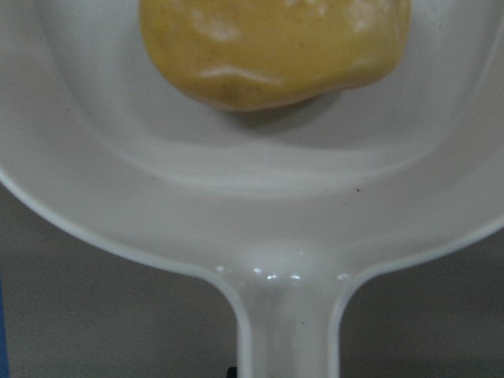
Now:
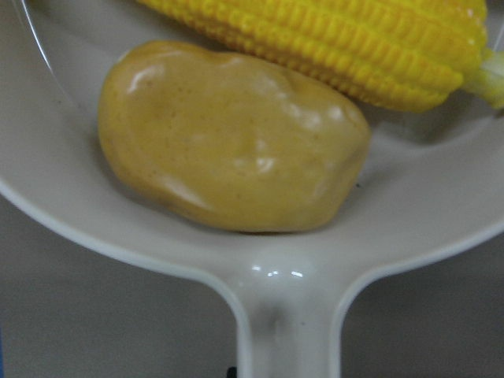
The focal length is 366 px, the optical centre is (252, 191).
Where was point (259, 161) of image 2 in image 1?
moved
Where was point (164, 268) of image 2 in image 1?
moved
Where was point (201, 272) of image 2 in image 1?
moved
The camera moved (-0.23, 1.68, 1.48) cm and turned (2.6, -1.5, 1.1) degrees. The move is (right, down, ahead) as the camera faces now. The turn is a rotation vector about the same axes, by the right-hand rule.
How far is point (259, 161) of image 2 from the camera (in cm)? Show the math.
Match in image 1: it moved, so can't triangulate
Estimated depth ~ 11.5 cm
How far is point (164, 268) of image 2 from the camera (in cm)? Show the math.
Match in image 1: it moved, so can't triangulate
Estimated depth ~ 10.6 cm
